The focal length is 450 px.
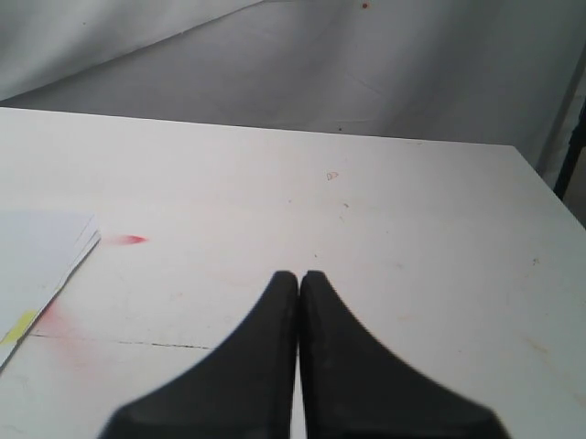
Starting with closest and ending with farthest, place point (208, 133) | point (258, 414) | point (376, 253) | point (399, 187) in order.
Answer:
point (258, 414), point (376, 253), point (399, 187), point (208, 133)

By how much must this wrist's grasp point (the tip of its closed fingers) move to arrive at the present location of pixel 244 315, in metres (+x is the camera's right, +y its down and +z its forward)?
(-0.039, 0.057, 0.239)

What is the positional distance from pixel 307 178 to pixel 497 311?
26.2 centimetres

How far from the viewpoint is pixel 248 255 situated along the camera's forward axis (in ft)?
1.389

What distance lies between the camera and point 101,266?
0.398 metres

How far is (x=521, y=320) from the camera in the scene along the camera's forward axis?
0.376m

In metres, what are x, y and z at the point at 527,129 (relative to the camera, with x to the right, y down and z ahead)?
(0.497, -0.151, 0.960)

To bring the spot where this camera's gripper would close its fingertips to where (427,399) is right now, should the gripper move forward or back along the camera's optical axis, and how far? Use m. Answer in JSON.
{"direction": "back", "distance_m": 0.060}

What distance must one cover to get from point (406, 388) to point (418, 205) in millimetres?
477

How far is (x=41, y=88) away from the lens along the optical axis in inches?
36.16

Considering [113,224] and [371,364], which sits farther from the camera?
[113,224]

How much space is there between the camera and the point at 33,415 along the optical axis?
0.278 metres

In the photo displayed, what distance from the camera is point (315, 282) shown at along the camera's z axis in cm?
10.9

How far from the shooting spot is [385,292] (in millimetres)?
394

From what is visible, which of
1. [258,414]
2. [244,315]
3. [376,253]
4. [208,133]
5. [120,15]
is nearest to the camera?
[258,414]

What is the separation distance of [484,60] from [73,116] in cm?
74.7

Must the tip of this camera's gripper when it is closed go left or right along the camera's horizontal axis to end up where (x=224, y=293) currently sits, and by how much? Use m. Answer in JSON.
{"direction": "left", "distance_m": 0.058}

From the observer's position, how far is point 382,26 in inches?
33.80

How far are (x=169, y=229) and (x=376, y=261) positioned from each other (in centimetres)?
20.6

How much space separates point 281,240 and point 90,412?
0.219 m

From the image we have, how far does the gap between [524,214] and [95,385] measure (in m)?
0.466

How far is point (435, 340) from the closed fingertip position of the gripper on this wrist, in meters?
0.267

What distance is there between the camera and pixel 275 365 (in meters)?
0.071

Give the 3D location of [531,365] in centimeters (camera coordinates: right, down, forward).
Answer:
(17.7, 12.2, 33.8)

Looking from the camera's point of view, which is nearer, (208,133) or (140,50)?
(208,133)

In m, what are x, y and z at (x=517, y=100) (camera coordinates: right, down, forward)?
(0.460, -0.206, 0.927)

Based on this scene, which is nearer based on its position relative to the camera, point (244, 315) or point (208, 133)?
point (244, 315)
